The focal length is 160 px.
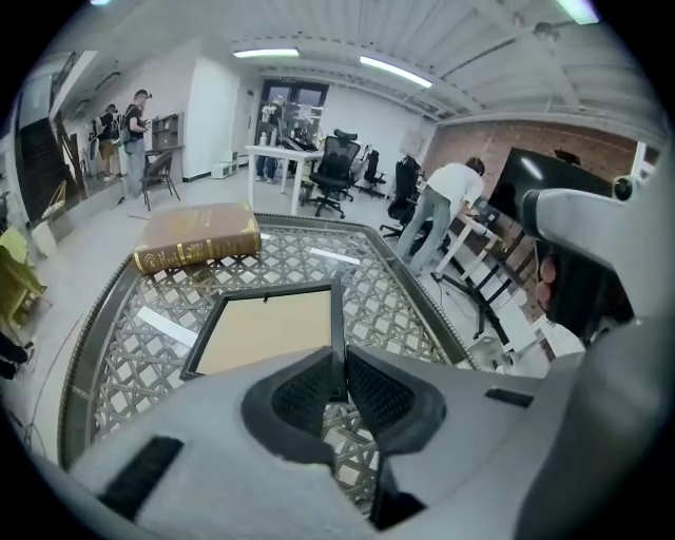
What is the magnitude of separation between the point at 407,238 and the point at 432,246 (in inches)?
11.09

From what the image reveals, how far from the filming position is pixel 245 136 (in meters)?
3.22

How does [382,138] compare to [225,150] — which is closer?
[225,150]

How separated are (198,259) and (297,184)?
142.3 centimetres

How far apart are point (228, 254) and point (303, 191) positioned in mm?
2382

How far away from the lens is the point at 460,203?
3.512ft

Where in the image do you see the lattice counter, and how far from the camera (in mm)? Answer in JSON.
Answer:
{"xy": [397, 307], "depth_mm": 286}

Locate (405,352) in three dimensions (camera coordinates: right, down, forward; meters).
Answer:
(0.104, 0.131, 0.218)

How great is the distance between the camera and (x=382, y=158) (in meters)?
3.77

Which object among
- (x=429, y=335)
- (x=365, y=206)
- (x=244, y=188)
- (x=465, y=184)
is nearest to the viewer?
(x=429, y=335)

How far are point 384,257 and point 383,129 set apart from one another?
4.70 meters

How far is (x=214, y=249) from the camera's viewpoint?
0.720 feet

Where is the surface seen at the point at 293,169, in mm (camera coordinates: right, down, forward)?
(-993, -2234, 3196)

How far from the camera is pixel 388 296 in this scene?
302 millimetres

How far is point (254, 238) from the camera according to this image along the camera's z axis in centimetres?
25.3

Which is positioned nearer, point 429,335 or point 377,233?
point 429,335

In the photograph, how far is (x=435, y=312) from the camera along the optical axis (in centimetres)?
28.8

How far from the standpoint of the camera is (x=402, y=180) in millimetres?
1730
